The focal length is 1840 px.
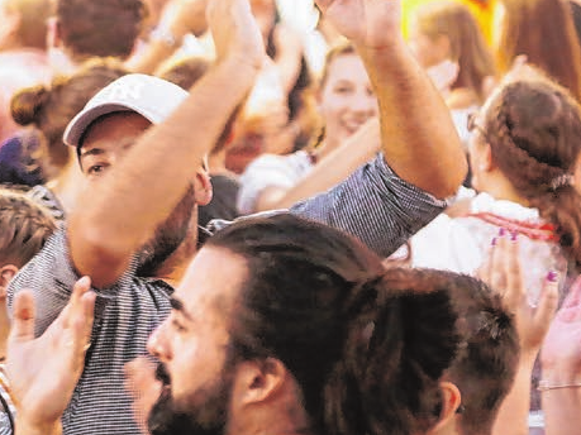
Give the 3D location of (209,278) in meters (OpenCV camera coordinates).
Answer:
(-0.10, 0.08, 2.28)

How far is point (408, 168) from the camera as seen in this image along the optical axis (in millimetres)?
3438

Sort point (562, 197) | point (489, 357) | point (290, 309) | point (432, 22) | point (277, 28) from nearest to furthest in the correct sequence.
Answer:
1. point (290, 309)
2. point (489, 357)
3. point (562, 197)
4. point (432, 22)
5. point (277, 28)

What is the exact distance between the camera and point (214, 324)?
2248 mm

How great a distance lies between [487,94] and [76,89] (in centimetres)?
206

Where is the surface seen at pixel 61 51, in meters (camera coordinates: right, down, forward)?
(-0.84, -0.61, 6.69)

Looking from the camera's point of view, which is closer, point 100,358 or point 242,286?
point 242,286

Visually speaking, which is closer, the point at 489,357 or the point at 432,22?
the point at 489,357

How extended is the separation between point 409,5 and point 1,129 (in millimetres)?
2224

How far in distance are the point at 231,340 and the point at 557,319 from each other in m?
1.41

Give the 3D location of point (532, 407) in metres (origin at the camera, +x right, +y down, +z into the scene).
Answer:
(0.56, 0.44, 4.33)

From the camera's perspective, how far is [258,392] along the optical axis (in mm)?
2210

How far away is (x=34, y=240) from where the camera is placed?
3.88m

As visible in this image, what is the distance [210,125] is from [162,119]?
0.22 meters

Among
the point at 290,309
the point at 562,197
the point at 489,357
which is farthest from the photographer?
the point at 562,197

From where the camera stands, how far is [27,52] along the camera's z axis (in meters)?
6.97

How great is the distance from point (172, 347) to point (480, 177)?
2.38 meters

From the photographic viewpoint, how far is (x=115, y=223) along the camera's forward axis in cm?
300

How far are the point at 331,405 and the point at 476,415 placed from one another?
622 mm

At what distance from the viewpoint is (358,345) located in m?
2.22

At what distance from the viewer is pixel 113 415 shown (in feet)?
10.4

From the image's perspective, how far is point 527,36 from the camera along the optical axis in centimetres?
713

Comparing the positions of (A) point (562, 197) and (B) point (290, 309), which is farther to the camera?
(A) point (562, 197)
